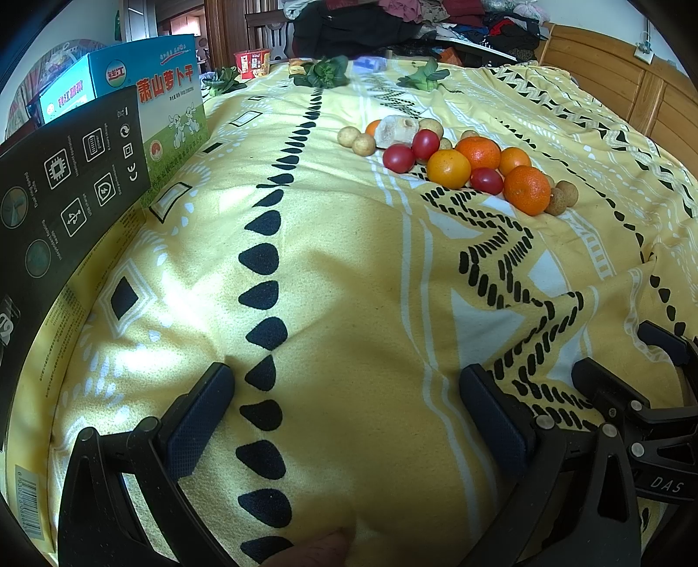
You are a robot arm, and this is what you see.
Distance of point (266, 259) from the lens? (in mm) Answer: From the lens, point (266, 259) is about 111 millimeters away.
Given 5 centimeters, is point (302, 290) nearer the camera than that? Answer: no
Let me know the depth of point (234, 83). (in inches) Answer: In this image, the depth of point (234, 83) is roughly 19.5 inches.
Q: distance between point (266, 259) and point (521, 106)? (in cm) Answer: The real-world distance between point (266, 259) and point (521, 106) is approximately 76.0 centimeters.
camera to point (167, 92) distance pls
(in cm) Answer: The distance from the camera to point (167, 92) is 15.4 centimeters.
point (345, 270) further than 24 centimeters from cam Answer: no
